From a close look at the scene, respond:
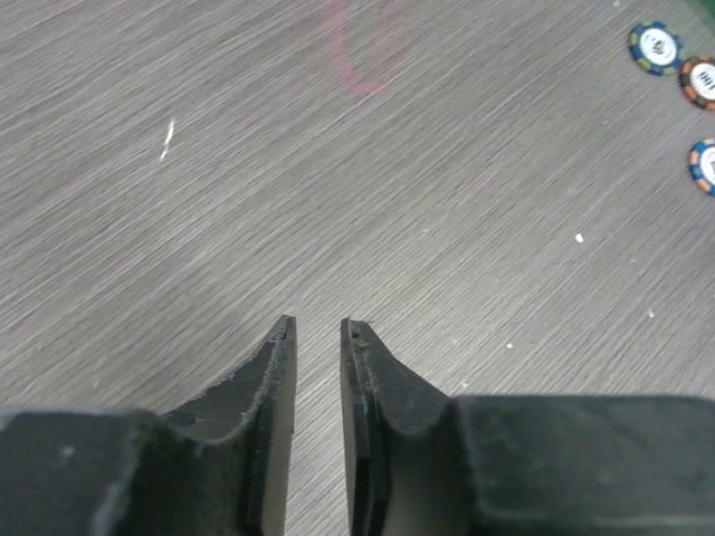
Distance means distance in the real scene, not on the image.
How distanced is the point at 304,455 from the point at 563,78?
10.88 inches

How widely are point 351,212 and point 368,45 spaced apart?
0.345 ft

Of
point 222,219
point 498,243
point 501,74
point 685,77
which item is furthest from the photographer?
point 685,77

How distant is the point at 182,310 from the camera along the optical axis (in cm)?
23.5

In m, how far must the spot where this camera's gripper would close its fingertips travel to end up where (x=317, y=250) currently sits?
0.111

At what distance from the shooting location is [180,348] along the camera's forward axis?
0.760 feet

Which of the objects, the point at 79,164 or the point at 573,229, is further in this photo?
the point at 573,229

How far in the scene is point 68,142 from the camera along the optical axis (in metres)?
0.238

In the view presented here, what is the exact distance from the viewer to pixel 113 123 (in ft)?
0.803

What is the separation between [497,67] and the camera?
0.304 m

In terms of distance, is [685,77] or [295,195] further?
[685,77]

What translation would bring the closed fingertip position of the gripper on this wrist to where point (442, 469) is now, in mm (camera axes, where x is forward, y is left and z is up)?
(-110, -17, 3)

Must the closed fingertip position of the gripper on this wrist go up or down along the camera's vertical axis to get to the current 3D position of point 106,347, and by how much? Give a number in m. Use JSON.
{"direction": "down", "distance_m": 0.020}

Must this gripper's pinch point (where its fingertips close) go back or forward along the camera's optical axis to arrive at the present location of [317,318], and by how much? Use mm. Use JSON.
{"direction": "forward", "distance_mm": 101}

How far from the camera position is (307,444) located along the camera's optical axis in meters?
0.237

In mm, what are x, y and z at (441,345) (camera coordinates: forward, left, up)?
(262, -45, -42)

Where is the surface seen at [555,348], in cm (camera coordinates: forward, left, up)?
(27.6, -11.1, -4.6)

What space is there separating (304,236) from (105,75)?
0.136 metres

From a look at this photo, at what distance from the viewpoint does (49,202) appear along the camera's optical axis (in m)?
0.231

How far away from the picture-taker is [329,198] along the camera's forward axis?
0.263 meters

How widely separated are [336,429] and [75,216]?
6.62 inches

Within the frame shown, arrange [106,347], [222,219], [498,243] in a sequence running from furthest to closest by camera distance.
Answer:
1. [498,243]
2. [222,219]
3. [106,347]

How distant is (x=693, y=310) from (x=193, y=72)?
0.326 m

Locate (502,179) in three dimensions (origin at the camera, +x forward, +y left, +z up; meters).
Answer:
(0.289, -0.085, 0.052)

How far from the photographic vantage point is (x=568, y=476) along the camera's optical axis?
0.032 m

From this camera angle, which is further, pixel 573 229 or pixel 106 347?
pixel 573 229

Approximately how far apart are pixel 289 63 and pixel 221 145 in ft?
0.211
